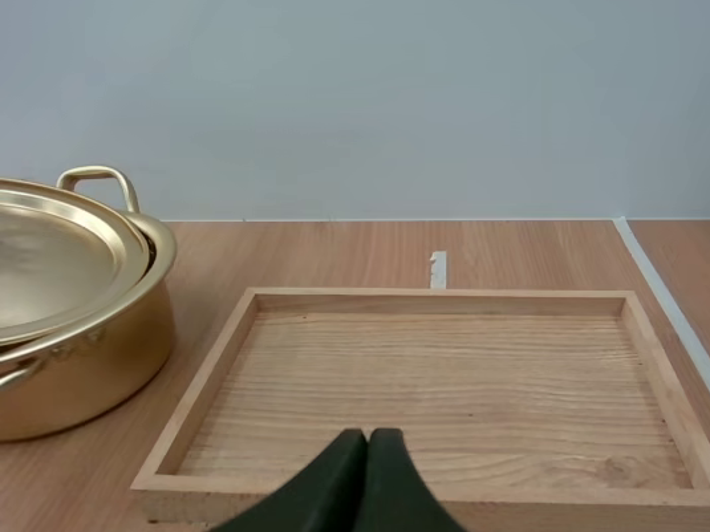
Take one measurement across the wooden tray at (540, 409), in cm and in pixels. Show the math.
Real span ≈ 26.0 cm
Opposite edges: (180, 404), (696, 416)
Span in pixels = sqrt((696 - 180)^2 + (416 - 404)^2) = 516 px
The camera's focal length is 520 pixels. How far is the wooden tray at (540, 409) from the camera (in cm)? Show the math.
Distance from the camera = focal length * real span / span in pixels = 520 * 26.0 / 516 = 26.2 cm
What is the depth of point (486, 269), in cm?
40.7
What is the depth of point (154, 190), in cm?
47.1
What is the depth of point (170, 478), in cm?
22.8
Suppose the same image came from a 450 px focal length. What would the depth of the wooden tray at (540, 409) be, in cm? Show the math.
Distance from the camera = focal length * real span / span in pixels = 450 * 26.0 / 516 = 22.7 cm
